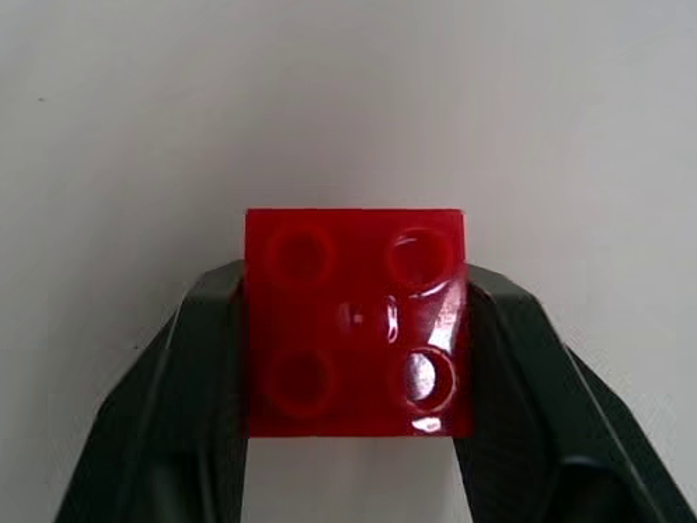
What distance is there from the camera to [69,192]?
120mm

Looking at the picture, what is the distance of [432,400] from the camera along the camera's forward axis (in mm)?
78

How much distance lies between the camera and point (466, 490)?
0.275 feet

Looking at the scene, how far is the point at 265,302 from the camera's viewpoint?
78 millimetres

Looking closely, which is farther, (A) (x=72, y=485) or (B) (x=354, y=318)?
(B) (x=354, y=318)

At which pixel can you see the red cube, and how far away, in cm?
(354, 320), 7.8 cm

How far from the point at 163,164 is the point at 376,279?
0.07m

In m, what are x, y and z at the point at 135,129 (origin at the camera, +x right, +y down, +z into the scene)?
(-0.050, -0.031, 0.124)

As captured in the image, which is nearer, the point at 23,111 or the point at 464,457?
the point at 464,457

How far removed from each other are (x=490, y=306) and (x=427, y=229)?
0.01 metres

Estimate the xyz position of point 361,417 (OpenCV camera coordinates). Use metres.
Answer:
(0.002, 0.021, 0.077)

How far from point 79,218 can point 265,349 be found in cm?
6.7

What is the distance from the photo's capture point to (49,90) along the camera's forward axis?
125 mm

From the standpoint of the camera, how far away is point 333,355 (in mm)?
77

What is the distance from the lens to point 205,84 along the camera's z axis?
12.8cm

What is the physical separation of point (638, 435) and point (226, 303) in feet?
0.17

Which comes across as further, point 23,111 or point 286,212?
point 23,111

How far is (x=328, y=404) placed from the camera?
3.03 inches
